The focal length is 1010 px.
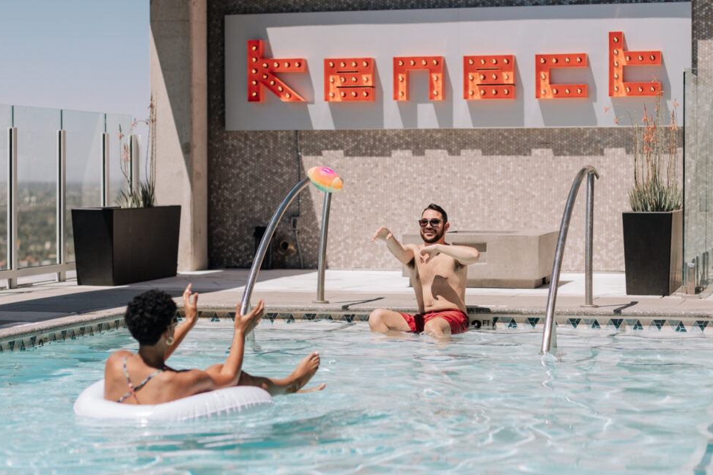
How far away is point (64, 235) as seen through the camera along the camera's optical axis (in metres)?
11.8

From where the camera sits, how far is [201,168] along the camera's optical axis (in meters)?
13.1

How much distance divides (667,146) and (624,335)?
16.7 feet

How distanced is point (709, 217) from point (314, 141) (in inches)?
204

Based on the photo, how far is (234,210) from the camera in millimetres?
13395

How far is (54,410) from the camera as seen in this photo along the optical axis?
17.1ft

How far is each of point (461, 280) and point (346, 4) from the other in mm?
6470

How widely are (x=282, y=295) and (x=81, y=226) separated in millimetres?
2691

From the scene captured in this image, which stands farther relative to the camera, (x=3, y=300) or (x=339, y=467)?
(x=3, y=300)

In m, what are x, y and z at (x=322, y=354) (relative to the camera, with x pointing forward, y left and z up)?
(6.90, 0.23, -0.80)

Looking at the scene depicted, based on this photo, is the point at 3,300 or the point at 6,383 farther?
the point at 3,300

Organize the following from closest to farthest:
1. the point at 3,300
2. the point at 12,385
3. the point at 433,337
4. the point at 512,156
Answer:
1. the point at 12,385
2. the point at 433,337
3. the point at 3,300
4. the point at 512,156

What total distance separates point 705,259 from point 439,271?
12.0 ft

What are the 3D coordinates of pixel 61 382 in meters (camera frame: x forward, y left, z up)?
(6.00, 1.74, -0.86)

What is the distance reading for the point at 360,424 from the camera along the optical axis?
4.87m

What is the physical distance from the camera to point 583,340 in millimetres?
7343

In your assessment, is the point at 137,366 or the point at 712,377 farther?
the point at 712,377

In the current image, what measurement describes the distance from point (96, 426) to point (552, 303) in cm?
308

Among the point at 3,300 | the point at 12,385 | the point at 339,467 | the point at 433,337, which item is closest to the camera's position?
the point at 339,467

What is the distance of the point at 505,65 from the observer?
40.3 ft

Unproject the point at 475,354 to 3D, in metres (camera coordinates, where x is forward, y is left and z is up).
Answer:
(6.79, -0.80, -0.78)

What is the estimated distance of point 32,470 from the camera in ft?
13.7

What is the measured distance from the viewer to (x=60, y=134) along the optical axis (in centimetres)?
1173
